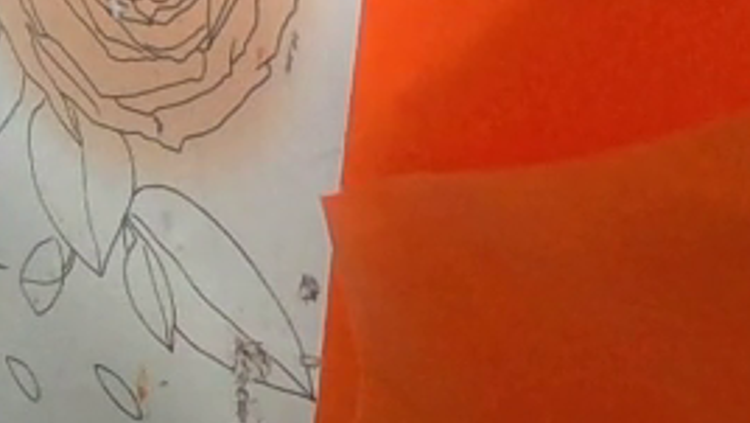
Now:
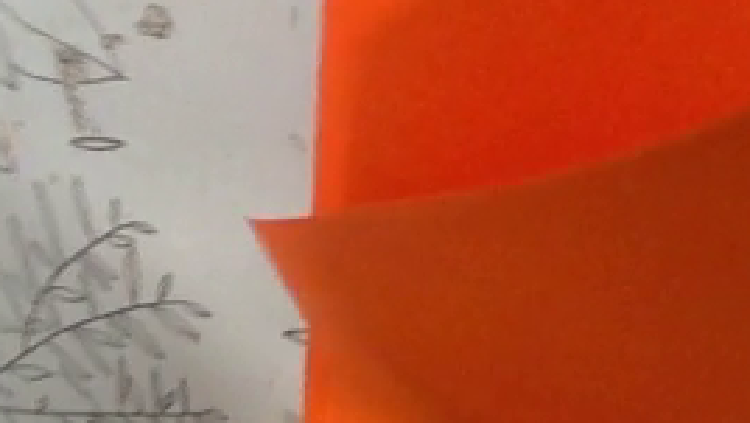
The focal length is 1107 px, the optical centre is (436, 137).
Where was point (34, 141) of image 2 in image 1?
[178, 406]
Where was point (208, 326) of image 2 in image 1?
out of view
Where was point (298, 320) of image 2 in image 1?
out of view
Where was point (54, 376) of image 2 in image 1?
out of view
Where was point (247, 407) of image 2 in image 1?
out of view
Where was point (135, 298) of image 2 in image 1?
out of view
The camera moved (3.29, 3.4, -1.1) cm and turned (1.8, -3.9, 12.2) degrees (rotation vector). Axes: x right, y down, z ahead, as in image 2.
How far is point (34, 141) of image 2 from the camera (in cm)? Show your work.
Match in image 1: (178, 406)
Lens distortion: small
With the camera's turn undone = (178, 406) rotated by (-1.8, 3.9, -12.2) degrees = (320, 480)
Shift in y = 480 - 141 = 339 px
Pixels from centre = 480 - 137 = 343 px
Depth = (focal length * move down - pixels from centre * move ahead) / shift = (1107 * 3.4 - 343 * (-1.1)) / 339 = (3763.8 - (-377.3)) / 339 = 4141.1 / 339 = 12.2 cm
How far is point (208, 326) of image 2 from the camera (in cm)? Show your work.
Match in image 1: out of view, so can't triangulate
Depth: about 11.6 cm
